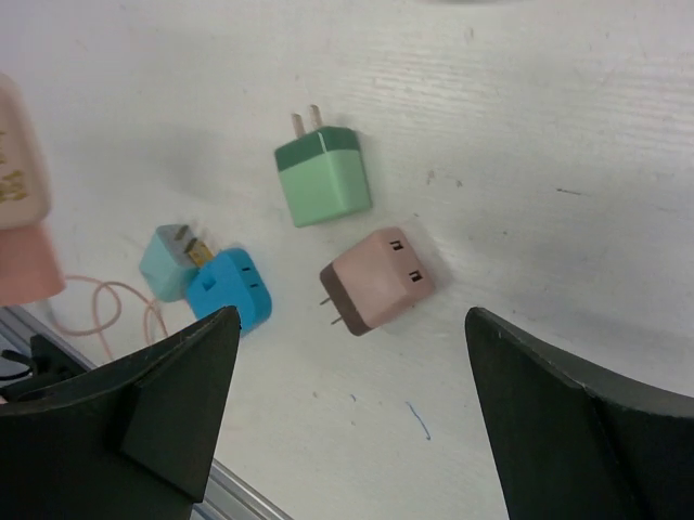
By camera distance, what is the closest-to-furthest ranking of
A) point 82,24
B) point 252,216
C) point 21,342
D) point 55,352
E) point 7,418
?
1. point 7,418
2. point 252,216
3. point 82,24
4. point 55,352
5. point 21,342

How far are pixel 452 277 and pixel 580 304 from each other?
2.30 inches

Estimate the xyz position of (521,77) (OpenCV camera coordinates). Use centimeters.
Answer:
(7.0, -8.1, 18.0)

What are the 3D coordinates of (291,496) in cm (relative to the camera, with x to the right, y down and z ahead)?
(-4.8, 17.2, 31.6)

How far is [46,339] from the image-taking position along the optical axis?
513mm

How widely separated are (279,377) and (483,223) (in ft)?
0.588

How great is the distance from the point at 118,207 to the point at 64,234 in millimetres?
123

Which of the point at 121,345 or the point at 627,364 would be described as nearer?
the point at 627,364

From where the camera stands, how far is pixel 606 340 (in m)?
0.179

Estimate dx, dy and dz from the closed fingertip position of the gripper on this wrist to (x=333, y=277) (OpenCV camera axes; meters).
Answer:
(-0.010, -0.012, 0.073)

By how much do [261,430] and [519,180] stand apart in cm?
25.4

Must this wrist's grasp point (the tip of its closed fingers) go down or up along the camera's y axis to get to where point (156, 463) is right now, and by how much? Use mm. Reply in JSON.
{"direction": "down", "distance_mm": 23}

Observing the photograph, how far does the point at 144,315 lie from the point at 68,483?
35.5cm

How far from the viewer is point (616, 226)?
0.170 meters

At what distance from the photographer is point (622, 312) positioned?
174 millimetres

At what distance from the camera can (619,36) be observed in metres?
0.159

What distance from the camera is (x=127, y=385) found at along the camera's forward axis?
80mm

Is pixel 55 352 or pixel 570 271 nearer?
pixel 570 271

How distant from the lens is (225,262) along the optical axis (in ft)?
0.936

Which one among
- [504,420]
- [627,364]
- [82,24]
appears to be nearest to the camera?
[504,420]

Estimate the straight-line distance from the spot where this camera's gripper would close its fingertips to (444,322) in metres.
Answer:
0.086

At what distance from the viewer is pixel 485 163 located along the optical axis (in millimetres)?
194

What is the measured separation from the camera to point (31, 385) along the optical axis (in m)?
0.440

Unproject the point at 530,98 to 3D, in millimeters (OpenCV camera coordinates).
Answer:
(74, -72, 179)

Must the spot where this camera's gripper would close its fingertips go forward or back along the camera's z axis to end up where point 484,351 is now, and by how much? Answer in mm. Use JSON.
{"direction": "back", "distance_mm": 22}

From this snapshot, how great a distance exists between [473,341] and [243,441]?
260mm

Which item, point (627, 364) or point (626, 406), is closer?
point (626, 406)
